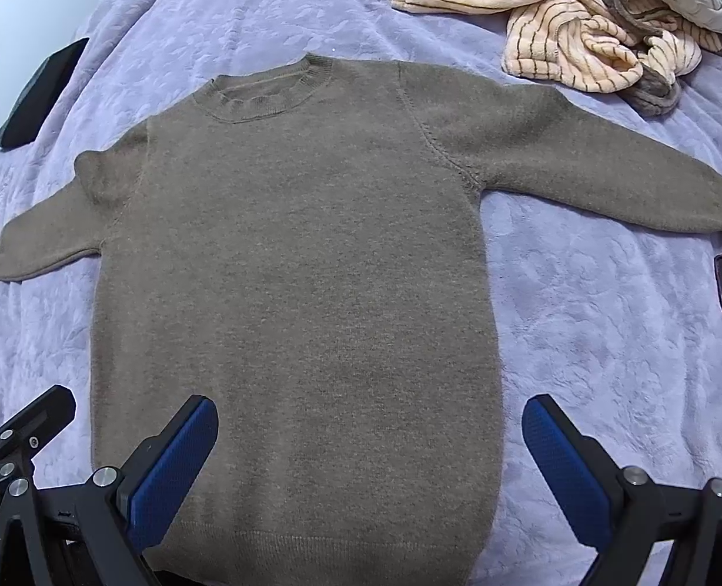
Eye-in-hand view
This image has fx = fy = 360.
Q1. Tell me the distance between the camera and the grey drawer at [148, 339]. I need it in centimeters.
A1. No grey drawer visible.

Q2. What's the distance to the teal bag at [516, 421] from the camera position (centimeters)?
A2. Teal bag not visible.

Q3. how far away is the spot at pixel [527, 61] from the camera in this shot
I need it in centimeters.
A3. 32.2

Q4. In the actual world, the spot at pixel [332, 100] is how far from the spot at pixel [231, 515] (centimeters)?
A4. 40.4

